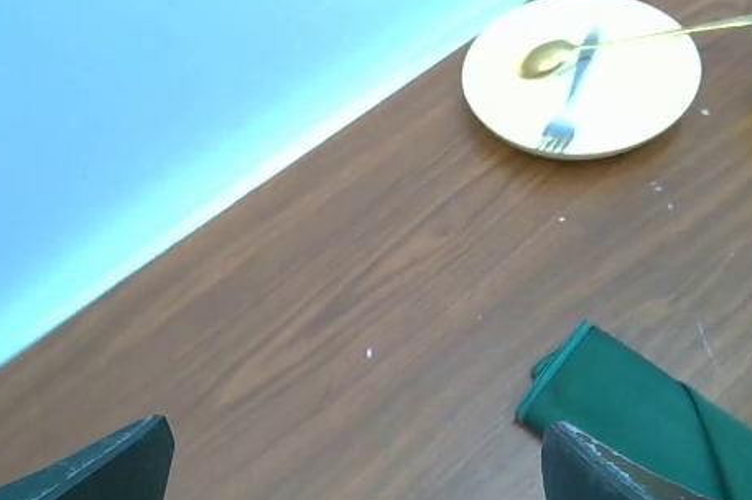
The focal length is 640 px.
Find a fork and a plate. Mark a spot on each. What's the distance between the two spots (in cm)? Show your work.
Fork: at (560, 132), depth ≈ 53.9 cm
Plate: at (639, 86), depth ≈ 55.9 cm
Gap in the image plane ≈ 8.9 cm
Depth gap = 55.9 − 53.9 = 2.0 cm
Straight-line distance = √(gap in the image plane² + depth gap²) = √(8.9² + 2.0²) = 9.1 cm
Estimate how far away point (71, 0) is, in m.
0.422
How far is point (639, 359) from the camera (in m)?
0.437
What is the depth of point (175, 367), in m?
0.511
